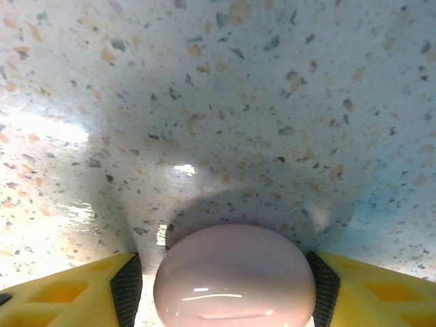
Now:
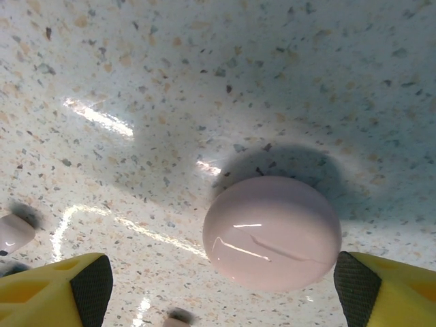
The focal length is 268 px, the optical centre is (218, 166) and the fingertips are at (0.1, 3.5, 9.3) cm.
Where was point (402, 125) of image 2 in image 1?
[307, 194]
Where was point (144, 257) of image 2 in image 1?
out of view
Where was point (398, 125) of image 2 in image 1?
[303, 195]
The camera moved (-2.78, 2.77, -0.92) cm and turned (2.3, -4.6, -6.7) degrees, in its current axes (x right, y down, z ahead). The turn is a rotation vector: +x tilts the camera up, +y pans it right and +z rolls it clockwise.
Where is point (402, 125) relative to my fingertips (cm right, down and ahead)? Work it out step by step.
Same point in image 1: (307, 194)
Lens distortion: small
Corrected for the turn = (307, 194) rotated by (-2.3, 4.6, 6.7) degrees = (327, 218)
Disparity in y = 218 - 125 = 93 px
Pixels from centre = 218 - 166 = 52 px
Depth = (focal length * move down - pixels from centre * move ahead) / disparity = (268 * 2.77 - 52 * (-0.92)) / 93 = (742.36 - (-47.84)) / 93 = 790.2 / 93 = 8.5 cm
Right of the camera = (x - centre x) * depth / focal length = (402 - 218) * 8.5 / 268 = 5.8 cm
Down from the camera = (y - centre y) * depth / focal length = (125 - 166) * 8.5 / 268 = -1.3 cm
From the fingertips = (right, down, depth) - fingertips = (5.8, -1.3, 8.5) - (0.1, 3.5, 9.3) = (5.7, -4.8, -0.8) cm
Would closing now pinch that exact spot? no
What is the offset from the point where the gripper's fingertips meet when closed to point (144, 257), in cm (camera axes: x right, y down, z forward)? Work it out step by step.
Same point in image 1: out of view, so can't triangulate
Depth by eye ~ 13.1 cm
Right of the camera = (x - centre x) * depth / focal length = (144 - 218) * 13.1 / 268 = -3.6 cm
Down from the camera = (y - centre y) * depth / focal length = (257 - 166) * 13.1 / 268 = 4.4 cm
From the fingertips = (right, down, depth) - fingertips = (-3.6, 4.4, 13.1) - (0.1, 3.5, 9.3) = (-3.7, 0.9, 3.8) cm
Would closing now pinch that exact spot? no
